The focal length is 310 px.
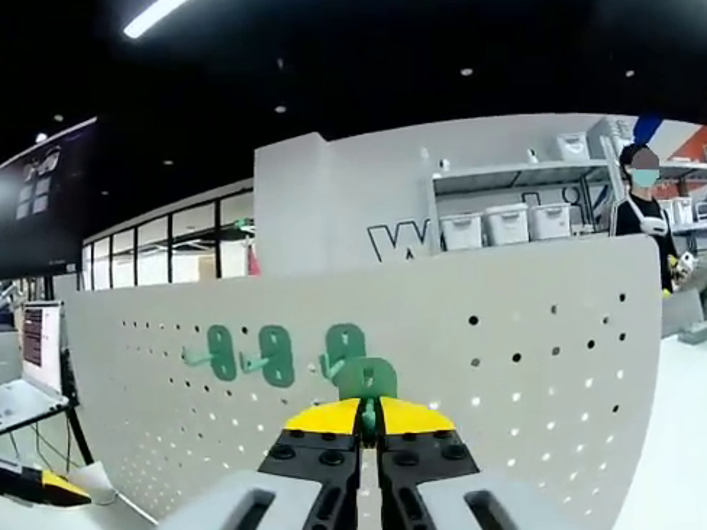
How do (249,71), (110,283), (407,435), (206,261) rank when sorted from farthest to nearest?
(110,283)
(206,261)
(249,71)
(407,435)

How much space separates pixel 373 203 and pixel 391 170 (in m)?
0.359

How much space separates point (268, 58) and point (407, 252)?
2.028 m

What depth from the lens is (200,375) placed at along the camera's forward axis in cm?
22.4

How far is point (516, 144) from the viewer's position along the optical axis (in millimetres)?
2383

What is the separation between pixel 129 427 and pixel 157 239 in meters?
4.808

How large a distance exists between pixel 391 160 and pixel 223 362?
8.966ft

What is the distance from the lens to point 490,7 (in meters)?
1.443

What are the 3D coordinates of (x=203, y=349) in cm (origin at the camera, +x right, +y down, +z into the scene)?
(-12.3, 7.0, 22.3)

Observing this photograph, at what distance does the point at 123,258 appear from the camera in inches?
172.39

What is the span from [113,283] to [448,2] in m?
6.326

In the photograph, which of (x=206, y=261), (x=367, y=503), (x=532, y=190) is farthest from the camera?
(x=206, y=261)

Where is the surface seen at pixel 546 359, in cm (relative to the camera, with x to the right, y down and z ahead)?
(11.6, 5.9, 15.2)

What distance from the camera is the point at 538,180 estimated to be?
7.012 ft

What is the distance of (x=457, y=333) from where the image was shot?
16.9cm

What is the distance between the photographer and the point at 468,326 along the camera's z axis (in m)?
0.168

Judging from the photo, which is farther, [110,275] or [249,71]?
[110,275]

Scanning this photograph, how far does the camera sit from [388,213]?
2670 millimetres

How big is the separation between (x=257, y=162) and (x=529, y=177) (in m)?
2.578

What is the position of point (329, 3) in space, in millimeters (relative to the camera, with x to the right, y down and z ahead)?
(-186, -1792, 1532)

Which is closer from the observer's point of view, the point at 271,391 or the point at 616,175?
the point at 271,391

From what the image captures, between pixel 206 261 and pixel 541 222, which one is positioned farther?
pixel 206 261

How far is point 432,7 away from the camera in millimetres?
1531
